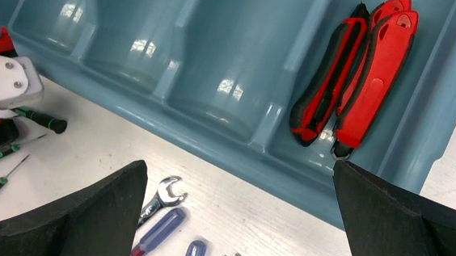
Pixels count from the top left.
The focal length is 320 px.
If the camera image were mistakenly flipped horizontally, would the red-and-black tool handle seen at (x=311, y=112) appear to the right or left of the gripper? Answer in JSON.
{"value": "left"}
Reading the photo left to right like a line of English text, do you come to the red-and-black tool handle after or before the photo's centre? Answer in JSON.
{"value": "after"}
